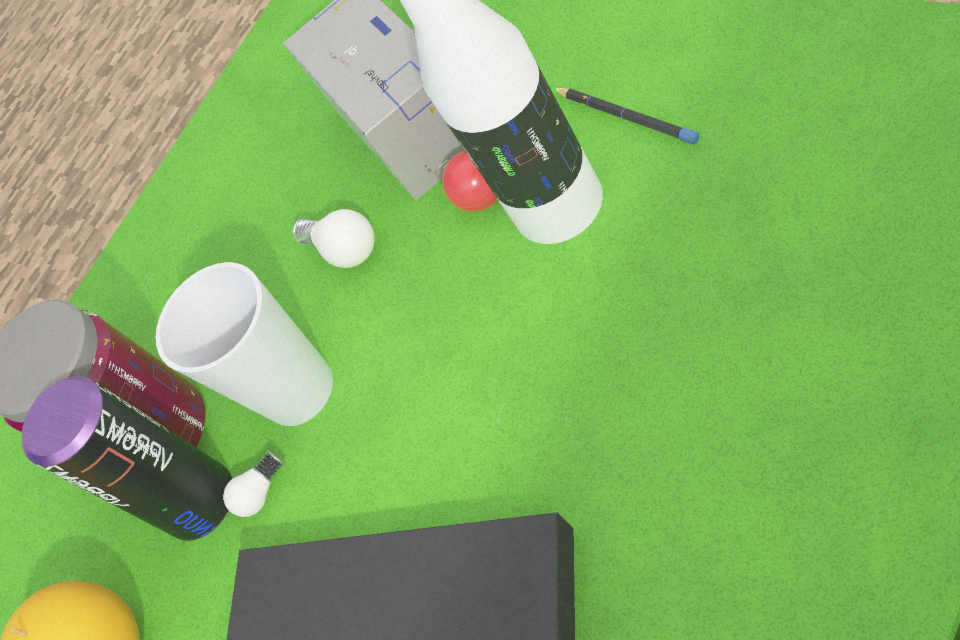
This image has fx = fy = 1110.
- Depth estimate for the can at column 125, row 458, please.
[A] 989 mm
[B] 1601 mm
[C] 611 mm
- C
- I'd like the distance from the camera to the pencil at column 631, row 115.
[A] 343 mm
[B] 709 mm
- B
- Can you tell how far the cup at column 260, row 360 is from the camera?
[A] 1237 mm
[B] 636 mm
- B
